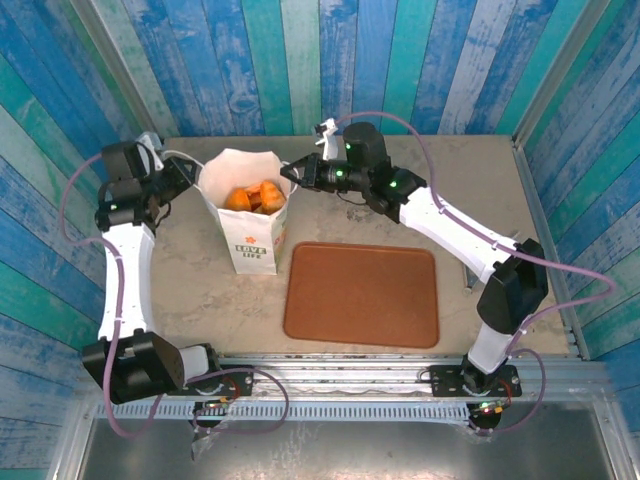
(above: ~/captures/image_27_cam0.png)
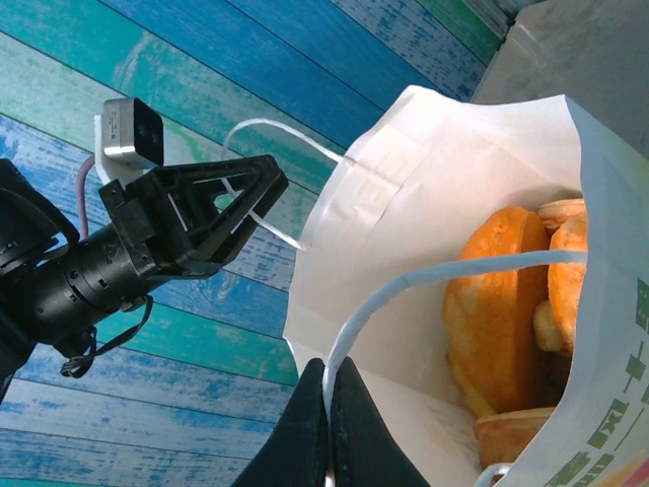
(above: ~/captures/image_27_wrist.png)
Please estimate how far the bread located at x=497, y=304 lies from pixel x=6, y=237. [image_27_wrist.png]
Estimated: 31.9 cm.
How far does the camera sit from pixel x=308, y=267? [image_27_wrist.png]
It's about 28.4 cm away.
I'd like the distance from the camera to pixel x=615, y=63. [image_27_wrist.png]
Somewhere near 42.6 cm.
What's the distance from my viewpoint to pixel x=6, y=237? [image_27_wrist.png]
Roughly 24.6 cm from the viewpoint.
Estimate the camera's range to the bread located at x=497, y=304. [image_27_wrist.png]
26.6 cm or so.
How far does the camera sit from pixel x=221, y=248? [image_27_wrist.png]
Close to 28.8 cm.
